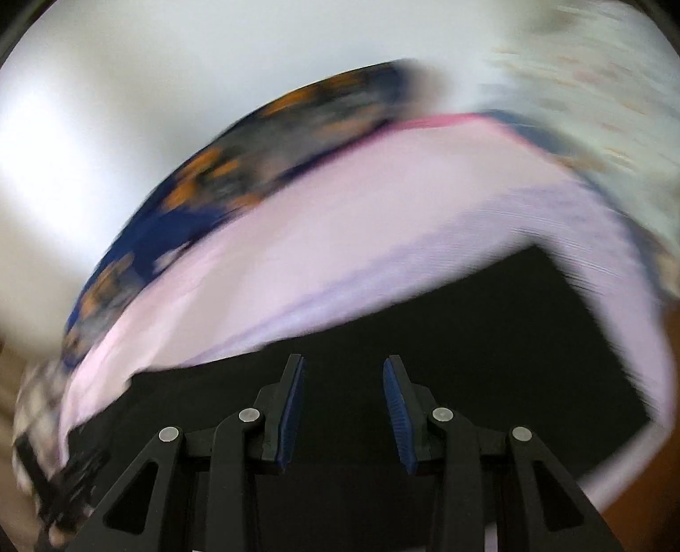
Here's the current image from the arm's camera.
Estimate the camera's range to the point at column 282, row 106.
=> ~14.3in
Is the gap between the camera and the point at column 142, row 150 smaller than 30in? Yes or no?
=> yes
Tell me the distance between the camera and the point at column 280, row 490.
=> ~6.6in
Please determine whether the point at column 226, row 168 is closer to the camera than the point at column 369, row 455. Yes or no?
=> no
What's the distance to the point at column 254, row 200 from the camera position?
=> ~16.9in
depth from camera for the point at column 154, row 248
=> ~16.2in
